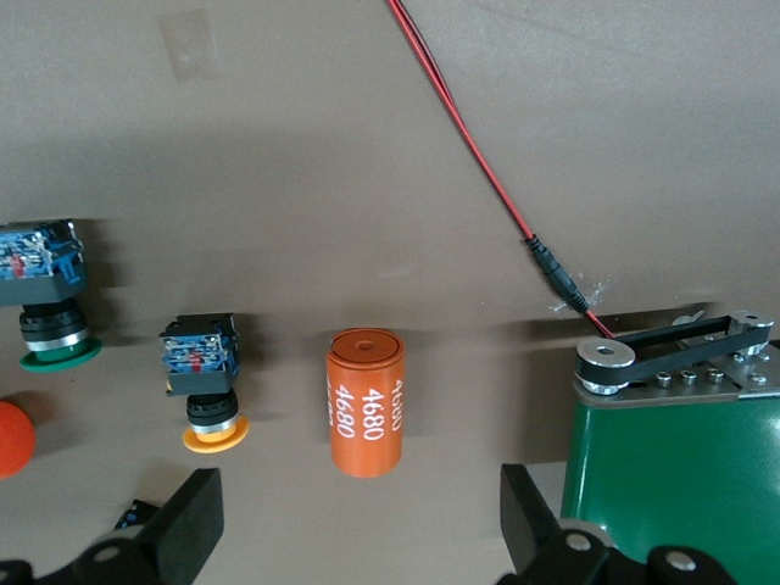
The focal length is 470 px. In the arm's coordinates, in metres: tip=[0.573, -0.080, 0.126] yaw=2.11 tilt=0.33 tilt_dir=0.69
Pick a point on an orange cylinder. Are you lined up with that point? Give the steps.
Orange cylinder: pixel (363, 356)
Where the gripper would land: (364, 312)
Error right in the picture ≈ -0.001 m
Error up in the picture ≈ -0.012 m
Picture right, in the arm's axes = (cos(yaw), sin(yaw)) = (cos(2.11), sin(2.11)) = (-0.513, 0.858)
Picture up, in the arm's axes = (-sin(yaw), cos(yaw)) = (-0.858, -0.513)
Move = error right × picture right + error up × picture up = -0.001 × (-0.513, 0.858) + (-0.012) × (-0.858, -0.513) = (0.011, 0.005) m
Target = tip + move = (0.573, -0.080) + (0.011, 0.005) = (0.584, -0.075) m
Distance to move = √(0.011² + 0.005²) = 0.012 m
Lined up (within 0.02 m)? 0.012 < 0.02, so yes
